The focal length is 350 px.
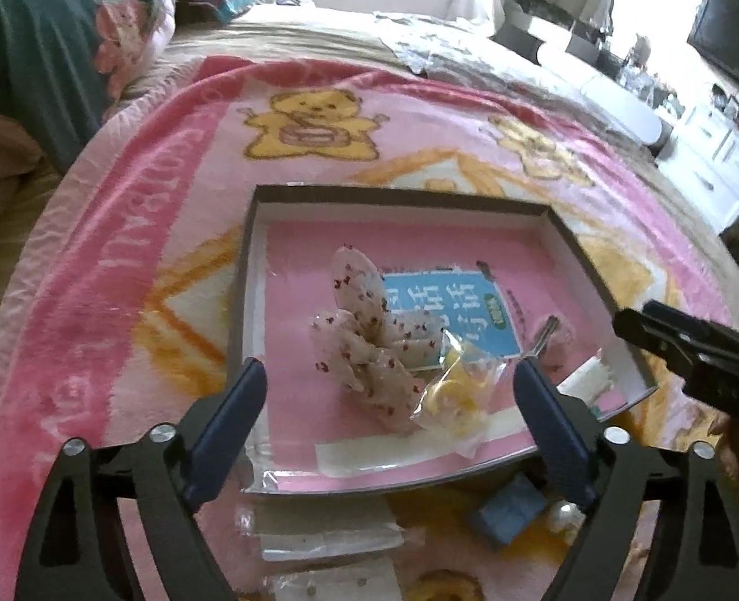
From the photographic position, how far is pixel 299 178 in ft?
1.11

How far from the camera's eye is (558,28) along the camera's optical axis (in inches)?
59.48

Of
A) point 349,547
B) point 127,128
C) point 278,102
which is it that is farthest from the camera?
point 278,102

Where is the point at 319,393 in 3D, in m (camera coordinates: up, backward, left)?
(-0.058, -0.210, 0.031)

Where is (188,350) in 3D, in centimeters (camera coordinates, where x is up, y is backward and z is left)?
(-3.6, -21.2, 12.2)

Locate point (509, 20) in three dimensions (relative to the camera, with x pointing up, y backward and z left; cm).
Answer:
(215.8, -189.3, -107.2)

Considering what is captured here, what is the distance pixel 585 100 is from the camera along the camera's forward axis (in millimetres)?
934

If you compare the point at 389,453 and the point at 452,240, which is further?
the point at 452,240

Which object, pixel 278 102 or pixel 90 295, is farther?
pixel 278 102

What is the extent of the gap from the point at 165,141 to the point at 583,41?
8.022 ft

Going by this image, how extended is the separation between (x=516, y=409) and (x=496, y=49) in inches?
61.81

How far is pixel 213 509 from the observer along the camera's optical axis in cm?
15.5

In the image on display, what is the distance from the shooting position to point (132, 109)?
1.075 ft

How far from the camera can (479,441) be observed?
19.8 centimetres

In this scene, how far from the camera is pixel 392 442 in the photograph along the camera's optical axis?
0.20 meters

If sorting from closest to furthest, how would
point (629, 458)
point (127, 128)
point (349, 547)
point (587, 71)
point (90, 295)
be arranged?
point (629, 458) < point (349, 547) < point (90, 295) < point (127, 128) < point (587, 71)

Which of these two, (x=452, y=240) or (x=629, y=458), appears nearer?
(x=629, y=458)

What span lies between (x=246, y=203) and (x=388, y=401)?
8.71 inches

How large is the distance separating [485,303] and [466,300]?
0.67 inches

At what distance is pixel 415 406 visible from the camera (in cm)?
19.5

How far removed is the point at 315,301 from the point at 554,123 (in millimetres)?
710

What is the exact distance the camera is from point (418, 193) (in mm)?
301

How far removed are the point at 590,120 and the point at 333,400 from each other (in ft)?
3.27
